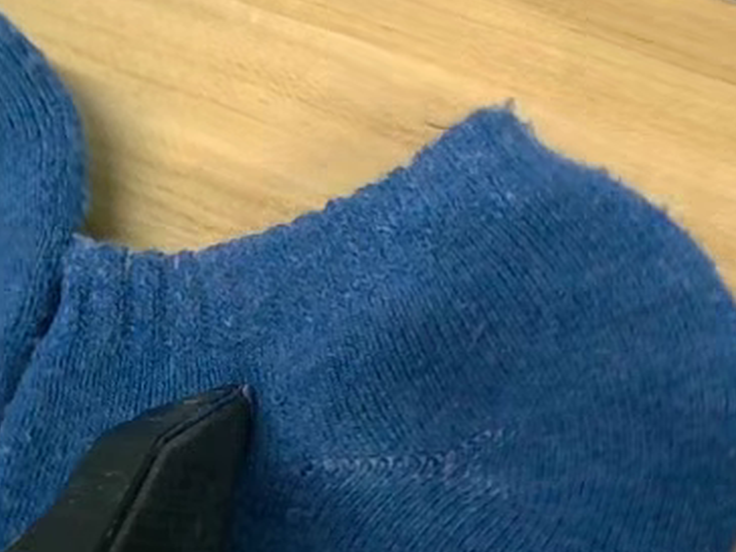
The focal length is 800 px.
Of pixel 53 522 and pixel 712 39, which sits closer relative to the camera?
pixel 53 522

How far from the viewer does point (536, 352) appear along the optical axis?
98 mm

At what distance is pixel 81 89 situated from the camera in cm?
13.8

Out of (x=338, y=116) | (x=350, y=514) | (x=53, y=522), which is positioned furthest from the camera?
(x=338, y=116)

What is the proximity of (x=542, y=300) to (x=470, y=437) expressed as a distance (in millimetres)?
20

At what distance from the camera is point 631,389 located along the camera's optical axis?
0.094m

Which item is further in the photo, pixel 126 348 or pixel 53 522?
pixel 126 348

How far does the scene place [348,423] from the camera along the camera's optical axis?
10.0 centimetres

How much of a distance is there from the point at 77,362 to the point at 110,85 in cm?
5.4

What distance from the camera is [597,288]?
9.8 centimetres

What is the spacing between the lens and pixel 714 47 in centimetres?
13.5

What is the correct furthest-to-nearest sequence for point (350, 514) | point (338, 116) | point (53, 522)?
1. point (338, 116)
2. point (350, 514)
3. point (53, 522)

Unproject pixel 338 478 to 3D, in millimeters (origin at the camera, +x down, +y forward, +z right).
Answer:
(25, 97, -3)

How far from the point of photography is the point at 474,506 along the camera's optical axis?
9.3 centimetres

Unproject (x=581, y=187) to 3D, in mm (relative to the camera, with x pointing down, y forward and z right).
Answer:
(-12, 102, 28)

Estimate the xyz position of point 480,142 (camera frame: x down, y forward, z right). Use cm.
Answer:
(-1.8, 10.7, 1.5)

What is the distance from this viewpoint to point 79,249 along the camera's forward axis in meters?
0.111

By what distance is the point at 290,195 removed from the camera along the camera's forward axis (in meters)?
0.126

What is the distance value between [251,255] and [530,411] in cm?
4.3

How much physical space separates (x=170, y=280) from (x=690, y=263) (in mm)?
69

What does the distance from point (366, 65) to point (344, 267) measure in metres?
0.047

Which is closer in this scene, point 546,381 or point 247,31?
point 546,381

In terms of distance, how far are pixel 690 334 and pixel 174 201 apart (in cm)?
7.9
